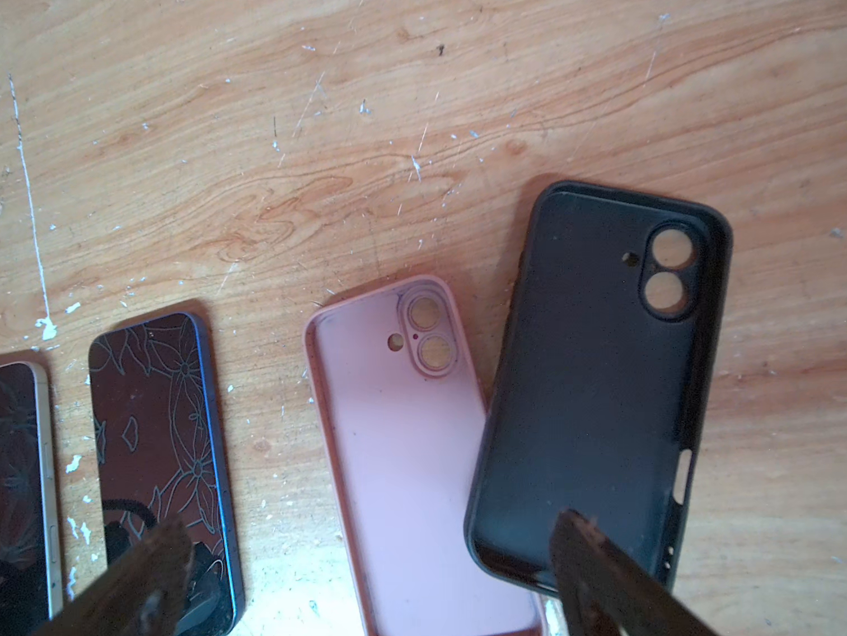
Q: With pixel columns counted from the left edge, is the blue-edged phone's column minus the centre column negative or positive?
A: negative
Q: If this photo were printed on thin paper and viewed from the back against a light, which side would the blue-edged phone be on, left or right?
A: right
